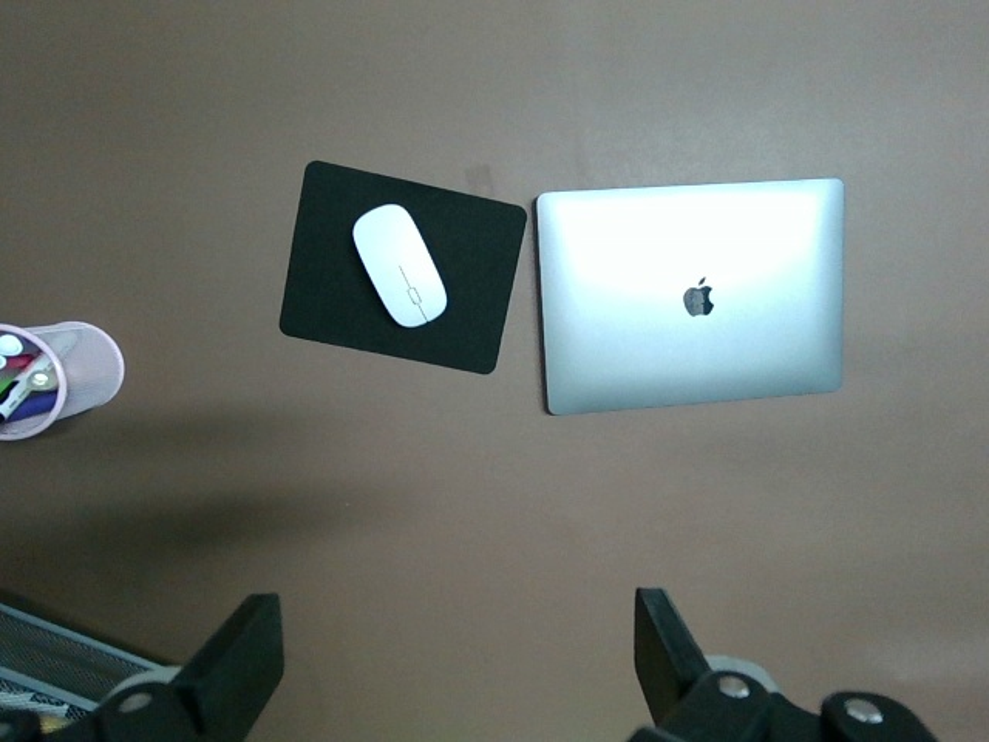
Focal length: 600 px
Prompt: Reading the picture like a line of English text, which of the silver laptop @ <693, 296> or the white mouse @ <402, 266> would you reach last?
Response: The silver laptop.

Prompt: Would moving the silver laptop @ <693, 296> a bit to the right, as the camera sees it, bring it sideways closer to the white mouse @ <402, 266>?
Response: No.

